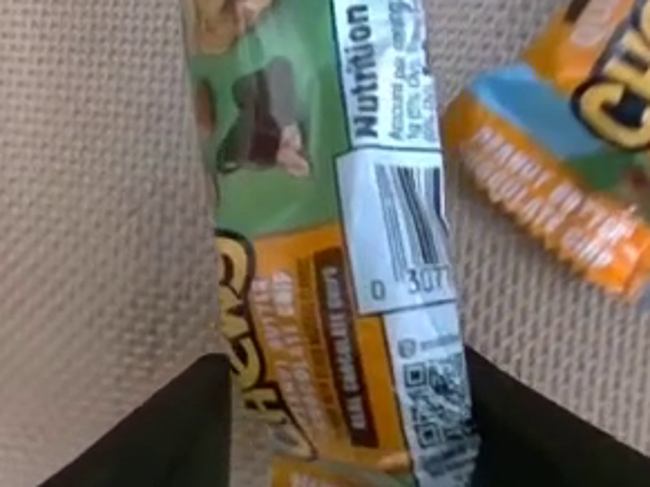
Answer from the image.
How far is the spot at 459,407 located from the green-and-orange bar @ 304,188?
around 3.1 centimetres
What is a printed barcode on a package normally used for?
It is scanned to identify the product, such as at a checkout.
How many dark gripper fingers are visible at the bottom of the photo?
There are two dark gripper fingers.
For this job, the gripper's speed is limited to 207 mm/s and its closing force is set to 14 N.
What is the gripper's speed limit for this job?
207 mm/s
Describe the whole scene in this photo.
Two wrapped snack bars lie on a light, textured surface, one near the middle and the other partly cut off at the right. Their packaging is mostly green and orange, and the middle one shows a white label panel. Two dark gripper fingers reach in from the bottom on either side of the middle bar.
